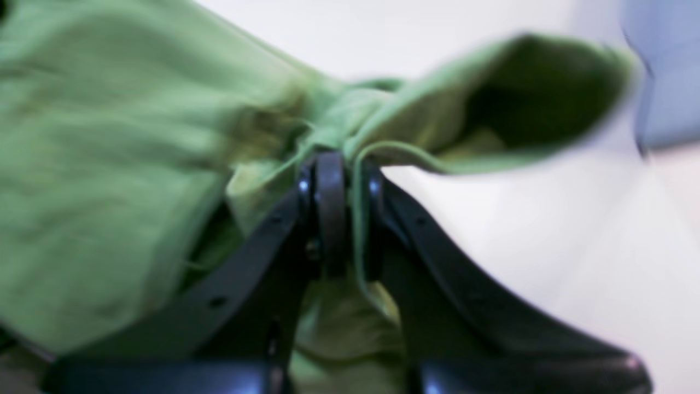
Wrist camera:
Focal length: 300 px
Query: Find the distance between the spot at pixel (154, 53) and the T-shirt located at (109, 180). (Unit: cm) Just the number.
Result: 7.2
Query: Depth of the T-shirt located at (109, 180) from the viewer (cm)? Just the number.
Result: 14.5
Query: Which has more distance from the camera: the spot at pixel (154, 53) or the spot at pixel (632, 323)?
Result: spot at pixel (632, 323)
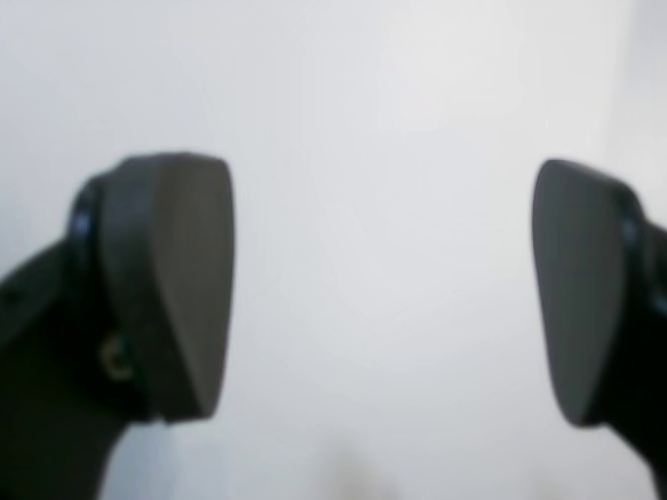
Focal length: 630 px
Query: Find the distance between the spot at pixel (207, 381) and the spot at pixel (597, 284). (Unit: cm) Just the number.
Result: 5.7
Query: Depth of the spot at pixel (9, 189) from the viewer (cm)? Just the number.
Result: 18.3
Query: Which has more distance from the camera: the spot at pixel (247, 131) or the spot at pixel (597, 284)?
Result: spot at pixel (247, 131)
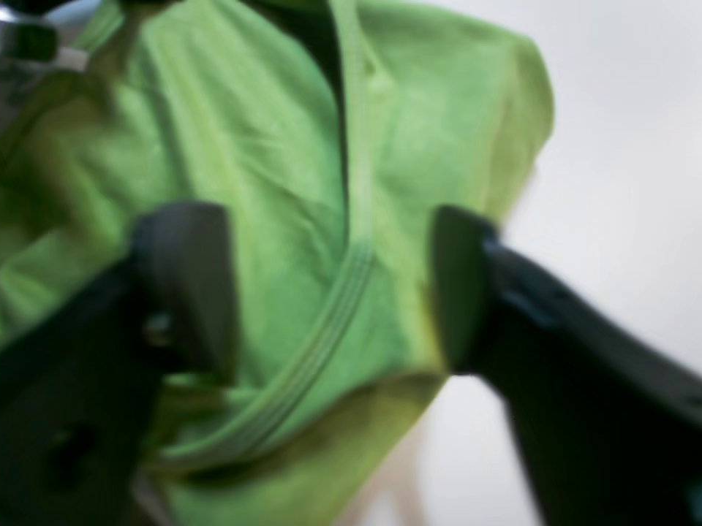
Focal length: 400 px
Query: Find the distance between the spot at pixel (575, 342) and the spot at pixel (125, 276). (Unit: cm) Just the number.
Result: 8.1
Query: Depth of the spot at pixel (693, 302) from the viewer (cm)? Just the number.
Result: 20.3
Query: Which has more distance from the camera: the spot at pixel (403, 467) or the spot at pixel (38, 353)?
Result: spot at pixel (403, 467)
